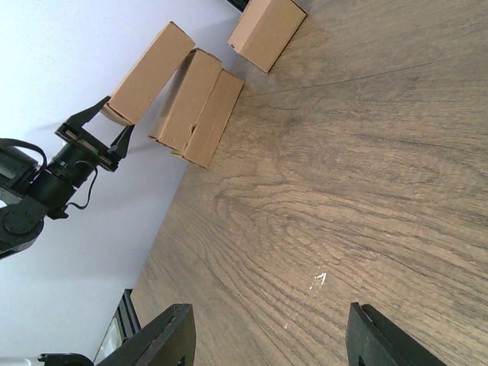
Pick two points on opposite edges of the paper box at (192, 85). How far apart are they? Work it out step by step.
Real span ≈ 17.9 cm
Edge pixels: (166, 145), (207, 53)
Span in the image = √((207 - 166)² + (145 - 53)²) = 101 px
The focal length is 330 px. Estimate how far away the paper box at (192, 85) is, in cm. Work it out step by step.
Distance from the camera = focal length · real span / span in the image = 330 · 17.9 / 101 = 58.5 cm
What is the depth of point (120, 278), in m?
0.779
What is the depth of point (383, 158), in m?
0.302
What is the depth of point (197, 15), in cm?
74.6
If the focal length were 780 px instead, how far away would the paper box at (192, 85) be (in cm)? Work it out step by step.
Distance from the camera = focal length · real span / span in the image = 780 · 17.9 / 101 = 138.2 cm
